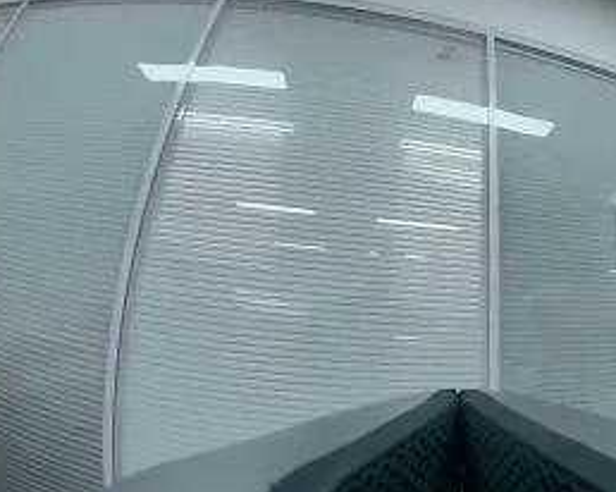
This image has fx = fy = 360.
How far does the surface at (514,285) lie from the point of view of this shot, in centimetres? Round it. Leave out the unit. 89
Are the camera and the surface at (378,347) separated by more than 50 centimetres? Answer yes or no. Yes
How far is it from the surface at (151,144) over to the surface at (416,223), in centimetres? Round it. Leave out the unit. 81
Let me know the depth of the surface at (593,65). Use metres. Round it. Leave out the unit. 0.99
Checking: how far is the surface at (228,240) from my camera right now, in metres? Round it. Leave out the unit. 1.02
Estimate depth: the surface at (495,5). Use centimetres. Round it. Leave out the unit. 110
